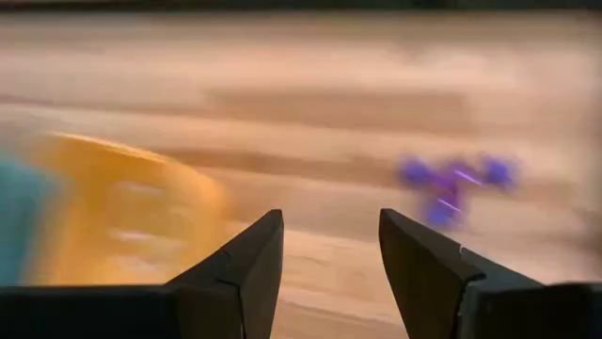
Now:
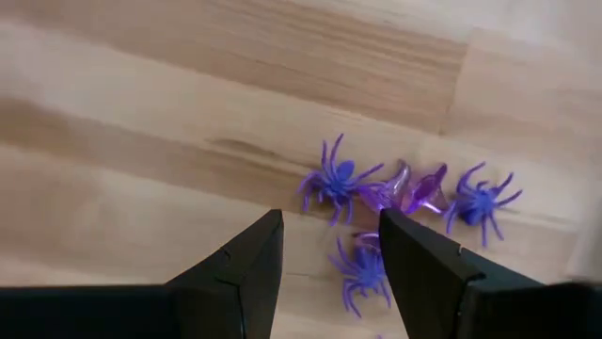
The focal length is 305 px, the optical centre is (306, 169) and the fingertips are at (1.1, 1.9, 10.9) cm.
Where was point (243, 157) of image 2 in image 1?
[361, 163]
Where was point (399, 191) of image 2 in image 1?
[452, 173]
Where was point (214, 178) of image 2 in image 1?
[349, 175]
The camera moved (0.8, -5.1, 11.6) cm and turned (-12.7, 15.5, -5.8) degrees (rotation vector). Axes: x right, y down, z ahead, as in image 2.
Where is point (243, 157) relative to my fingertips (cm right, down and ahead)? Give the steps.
Match in image 1: (361, 163)
Lens distortion: small
Without the rotation = (361, 163) rotated by (12.7, -15.5, 5.8) degrees = (282, 96)
Parallax in y = 96 - 157 = -61 px
Pixels from centre = 96 - 169 = -73 px
Depth = (focal length * move down - pixels from centre * move ahead) / parallax = (305 * (-5.1) - (-73) * 11.6) / (-61) = (-1555.5 - (-846.8)) / (-61) = -708.7 / (-61) = 11.6 cm
Right of the camera = (x - centre x) * depth / focal length = (243 - 306) * 11.6 / 305 = -2.4 cm
Down from the camera = (y - centre y) * depth / focal length = (157 - 169) * 11.6 / 305 = -0.5 cm
Offset = (right, down, depth) - fingertips = (-2.4, -0.5, 11.6) - (1.1, 1.9, 10.9) = (-3.5, -2.4, 0.7) cm
Is that point where the fingertips would close? no
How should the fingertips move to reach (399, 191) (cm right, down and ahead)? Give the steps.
Match in image 1: (452, 173)
Lens distortion: small
Without the rotation = (452, 173) rotated by (12.7, -15.5, 5.8) degrees = (364, 117)
Parallax in y = 117 - 191 = -74 px
Pixels from centre = 117 - 169 = -52 px
Depth = (focal length * move down - pixels from centre * move ahead) / parallax = (305 * (-5.1) - (-52) * 11.6) / (-74) = (-1555.5 - (-603.2)) / (-74) = -952.3 / (-74) = 12.9 cm
Right of the camera = (x - centre x) * depth / focal length = (399 - 306) * 12.9 / 305 = 3.9 cm
Down from the camera = (y - centre y) * depth / focal length = (191 - 169) * 12.9 / 305 = 0.9 cm
Offset = (right, down, depth) - fingertips = (3.9, 0.9, 12.9) - (1.1, 1.9, 10.9) = (2.8, -1.0, 2.0) cm
Is that point where the fingertips would close? no
